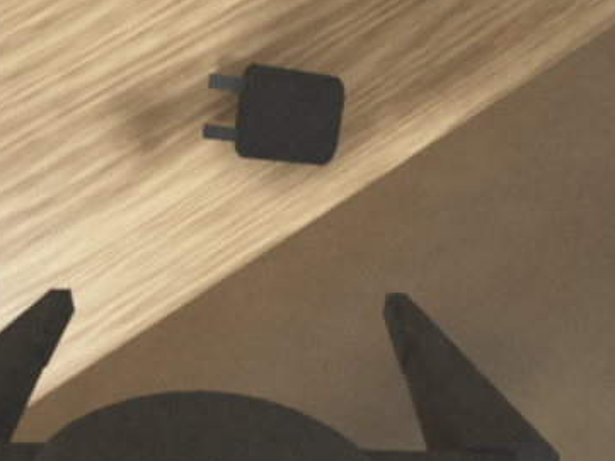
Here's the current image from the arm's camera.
How should I move — left/right, up/down — so the gripper aims at the plug near (281, 114)? Tell me briefly.
Answer: Correction is 1.9 cm right and 3.5 cm up.
sideways and vertical correction to aim the gripper at the point at (191, 356)? Tell me briefly.
Answer: Shift 4.4 cm left and 20.2 cm down.
Check the distance from my fingertips to the point at (116, 193). Tell me briefly.
Answer: Roughly 9.2 cm.
Robot self-check: advance 18 cm in gripper direction; still short of the plug near (281, 114)?
Answer: No.
For this image, determine the depth of the point at (191, 356). Tell me briefly.
Answer: 39.7 cm from the camera.
